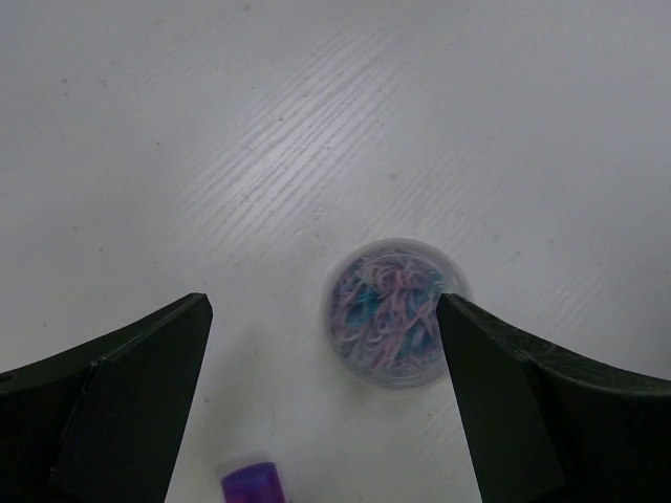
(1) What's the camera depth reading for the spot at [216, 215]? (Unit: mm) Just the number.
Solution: 205
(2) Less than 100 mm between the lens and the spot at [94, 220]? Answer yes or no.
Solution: no
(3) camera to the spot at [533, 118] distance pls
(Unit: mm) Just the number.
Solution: 218
